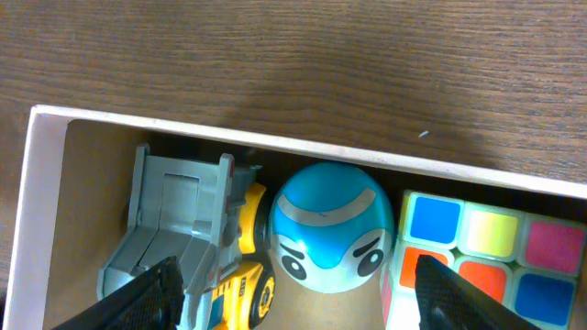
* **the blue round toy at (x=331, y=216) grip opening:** 52 mm
